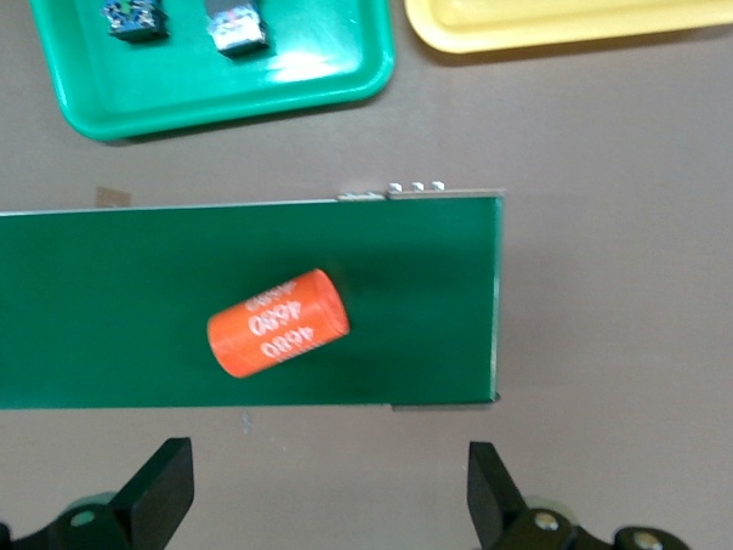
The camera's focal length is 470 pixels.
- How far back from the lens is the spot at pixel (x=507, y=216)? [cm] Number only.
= 38.3
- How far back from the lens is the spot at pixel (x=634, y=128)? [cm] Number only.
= 36.4
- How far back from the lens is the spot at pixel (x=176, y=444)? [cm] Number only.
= 14.0
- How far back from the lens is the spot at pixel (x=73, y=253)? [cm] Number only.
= 32.6
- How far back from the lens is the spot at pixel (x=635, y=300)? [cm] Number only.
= 39.5
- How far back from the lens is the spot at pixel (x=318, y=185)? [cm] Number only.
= 38.2
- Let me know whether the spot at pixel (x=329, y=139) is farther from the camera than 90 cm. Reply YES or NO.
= NO
